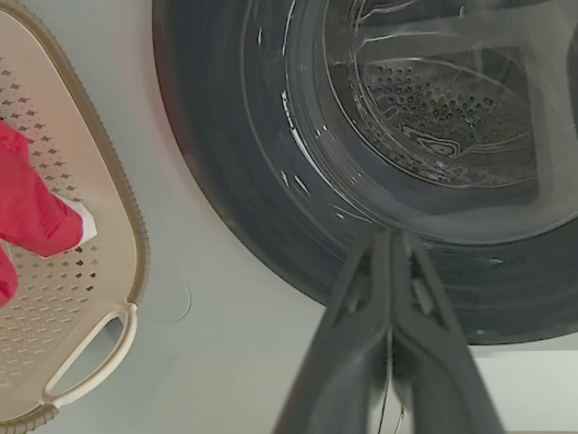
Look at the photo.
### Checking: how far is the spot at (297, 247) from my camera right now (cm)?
I'd say 45.9 cm.

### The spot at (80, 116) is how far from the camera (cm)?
Estimated at 47.5 cm.

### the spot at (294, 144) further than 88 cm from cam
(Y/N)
N

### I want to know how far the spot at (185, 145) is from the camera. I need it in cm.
Its depth is about 43.6 cm.

